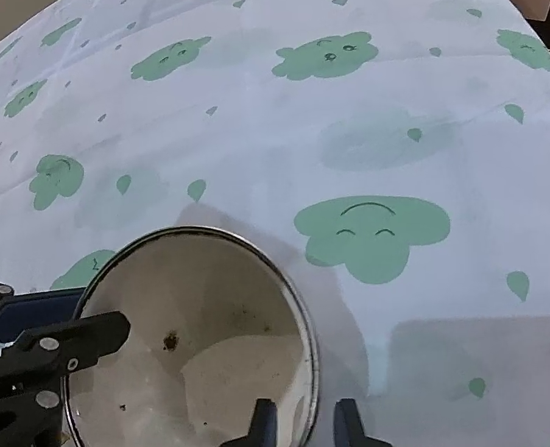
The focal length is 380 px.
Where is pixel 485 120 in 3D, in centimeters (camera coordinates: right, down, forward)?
(11.1, -6.3, 17.7)

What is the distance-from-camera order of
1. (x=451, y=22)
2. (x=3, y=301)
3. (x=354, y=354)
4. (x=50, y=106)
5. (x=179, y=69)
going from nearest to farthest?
(x=3, y=301)
(x=354, y=354)
(x=451, y=22)
(x=179, y=69)
(x=50, y=106)

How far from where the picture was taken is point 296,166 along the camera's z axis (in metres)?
0.191

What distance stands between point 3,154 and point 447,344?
396 mm

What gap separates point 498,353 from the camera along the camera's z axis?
129mm

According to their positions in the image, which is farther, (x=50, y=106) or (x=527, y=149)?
(x=50, y=106)

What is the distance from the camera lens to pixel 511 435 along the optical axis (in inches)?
4.40

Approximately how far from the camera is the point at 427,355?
137 millimetres

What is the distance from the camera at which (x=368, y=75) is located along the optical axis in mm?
208

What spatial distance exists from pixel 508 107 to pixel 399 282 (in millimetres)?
127

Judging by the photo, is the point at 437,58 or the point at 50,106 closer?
the point at 437,58

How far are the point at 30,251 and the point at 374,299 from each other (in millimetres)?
230

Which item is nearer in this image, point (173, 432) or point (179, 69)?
point (173, 432)

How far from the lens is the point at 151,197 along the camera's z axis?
0.210 m

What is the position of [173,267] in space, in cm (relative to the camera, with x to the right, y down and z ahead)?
(-4.1, 1.7, 14.8)

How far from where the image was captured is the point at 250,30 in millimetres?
257

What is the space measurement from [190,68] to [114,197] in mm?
109

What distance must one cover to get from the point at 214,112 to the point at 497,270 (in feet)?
0.591

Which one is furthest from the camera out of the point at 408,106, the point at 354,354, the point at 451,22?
the point at 451,22

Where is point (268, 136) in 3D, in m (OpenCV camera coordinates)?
(-0.004, -0.049, 0.205)

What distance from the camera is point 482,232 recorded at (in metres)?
0.153

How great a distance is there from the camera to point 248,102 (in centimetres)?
22.1

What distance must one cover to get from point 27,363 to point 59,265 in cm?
13.8
